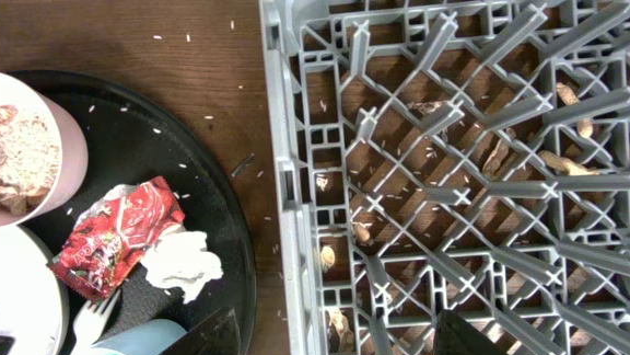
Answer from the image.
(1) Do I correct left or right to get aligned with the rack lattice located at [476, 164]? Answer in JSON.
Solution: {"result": "right"}
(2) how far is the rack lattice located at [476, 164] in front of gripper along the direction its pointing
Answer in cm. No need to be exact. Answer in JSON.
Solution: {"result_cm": 22}
